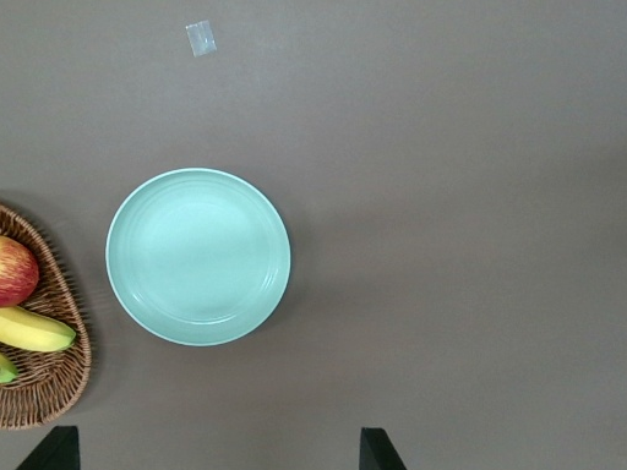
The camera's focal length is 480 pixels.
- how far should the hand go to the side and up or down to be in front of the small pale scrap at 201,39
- left: 4.0 cm and up: 25.3 cm
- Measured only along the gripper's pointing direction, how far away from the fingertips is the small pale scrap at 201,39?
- 33.2 cm
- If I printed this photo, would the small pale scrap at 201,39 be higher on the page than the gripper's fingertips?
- yes
